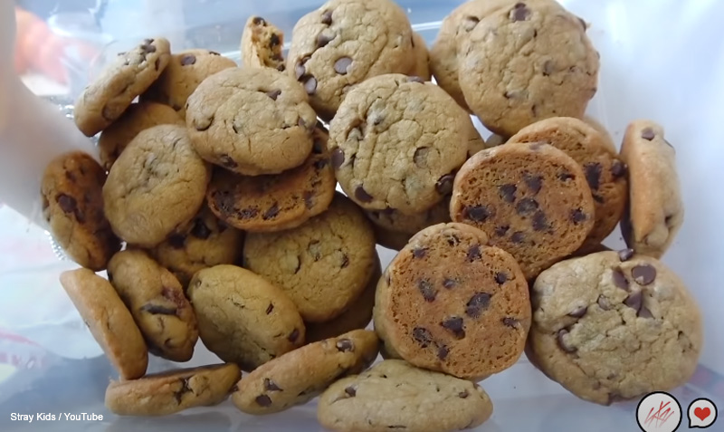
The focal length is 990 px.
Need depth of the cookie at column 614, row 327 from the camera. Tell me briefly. It's about 0.355 metres away.
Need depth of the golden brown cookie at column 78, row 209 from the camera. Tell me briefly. It's about 0.400 metres away.
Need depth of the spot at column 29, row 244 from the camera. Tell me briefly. It's about 0.488 metres away.
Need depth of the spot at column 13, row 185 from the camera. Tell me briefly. It's about 0.410 metres away.
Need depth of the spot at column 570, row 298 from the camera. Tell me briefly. It's about 0.360 metres away.
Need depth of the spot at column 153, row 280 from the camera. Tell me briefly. It's about 0.386 metres away.
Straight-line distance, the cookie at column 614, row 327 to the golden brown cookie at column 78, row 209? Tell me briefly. It comes to 0.215 metres.
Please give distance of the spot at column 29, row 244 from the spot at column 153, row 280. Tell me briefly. 0.131 metres
